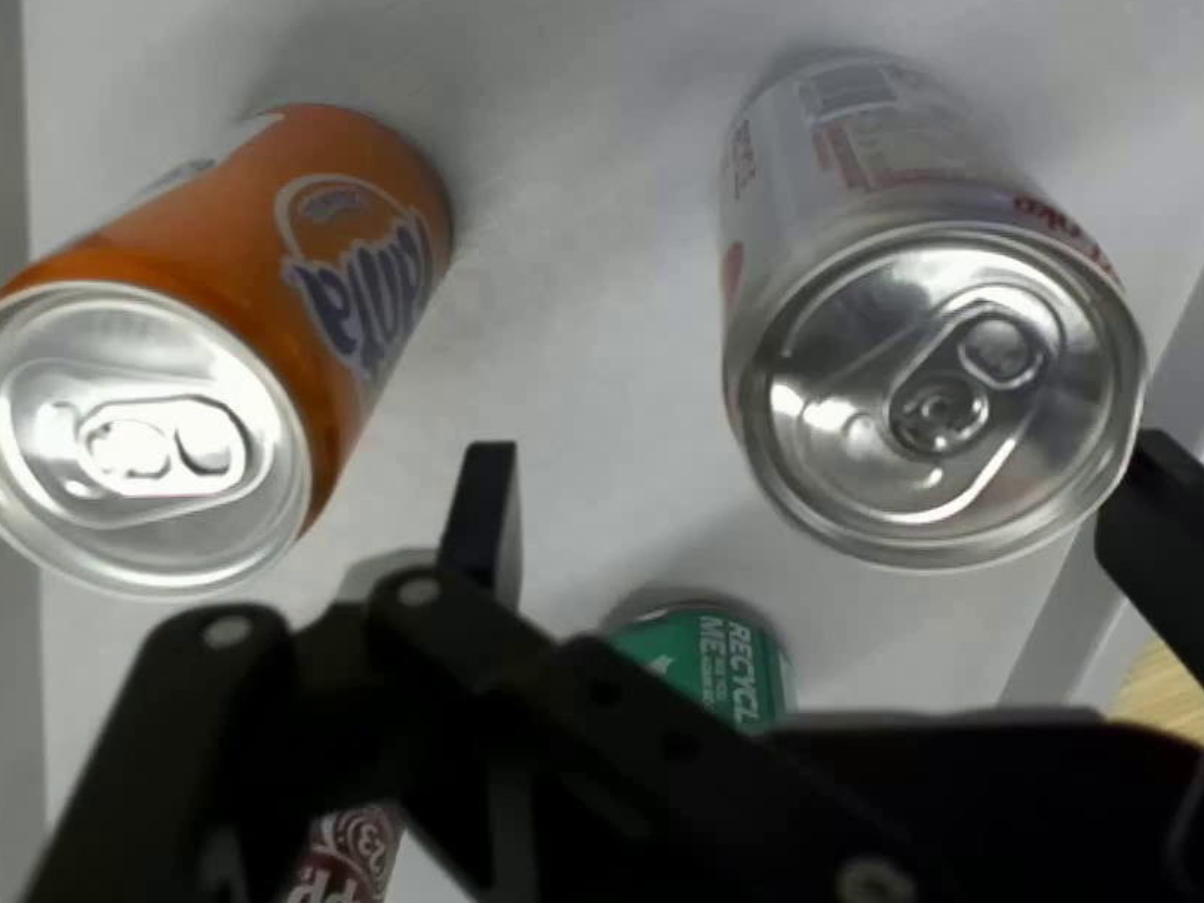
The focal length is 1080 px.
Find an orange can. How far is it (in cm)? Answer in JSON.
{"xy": [221, 325], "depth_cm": 15.0}
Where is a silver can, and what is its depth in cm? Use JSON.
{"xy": [937, 408], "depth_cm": 14.6}
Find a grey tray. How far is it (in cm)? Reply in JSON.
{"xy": [599, 30], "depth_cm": 22.9}
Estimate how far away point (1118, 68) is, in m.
0.226
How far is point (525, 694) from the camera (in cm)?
9.2
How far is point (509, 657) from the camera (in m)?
0.101
